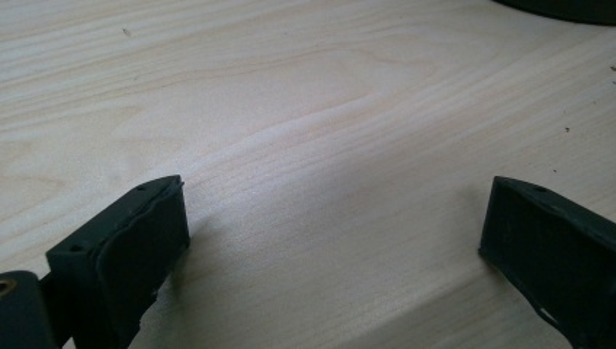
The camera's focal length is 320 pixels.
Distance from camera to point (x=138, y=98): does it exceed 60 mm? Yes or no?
Yes.
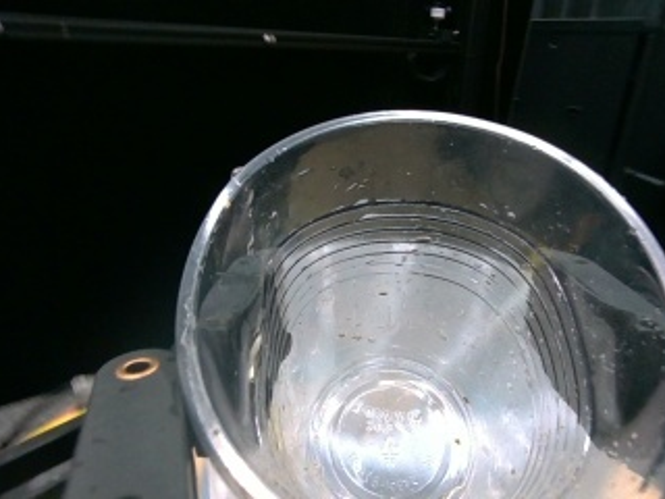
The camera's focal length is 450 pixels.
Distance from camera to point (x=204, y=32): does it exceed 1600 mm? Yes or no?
No.
